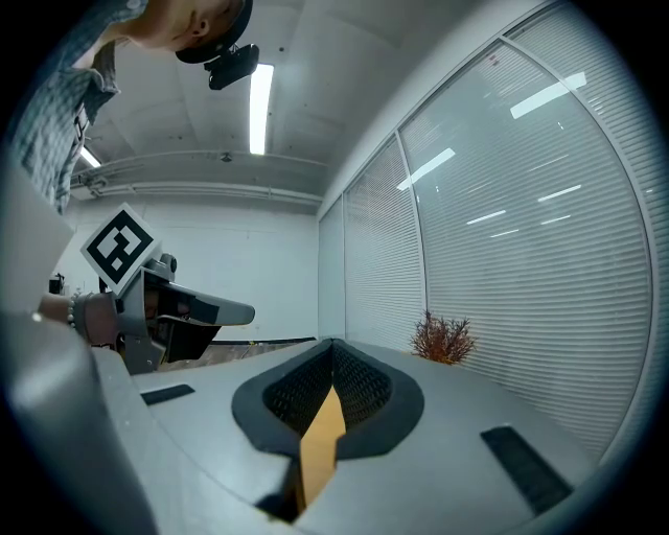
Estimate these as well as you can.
How far is the point at (280, 265) located from the point at (216, 176), in feet? A rough figure will do. Just the number.
7
The point at (402, 219) or the point at (248, 175), which one's closer?
point at (402, 219)
Of the point at (300, 176) and the point at (389, 199), which sits deeper in the scene?
point at (300, 176)
how far away is the point at (248, 175) from the point at (321, 234)
Answer in feet. A rough figure will do. Just the number.
6
How far are the point at (300, 176) and the point at (402, 219) from each other, in feet? A rough figure will do. Just the number.
9
Distance of the point at (321, 234) from the lens, in feet? A rough figure will do. Just the number.
9
Please verify whether the lens is less than 22 feet from the point at (280, 265). Yes or no?
yes
How far back from the lens is the point at (216, 176), in feet? A rough figure will do. Just the number.
8
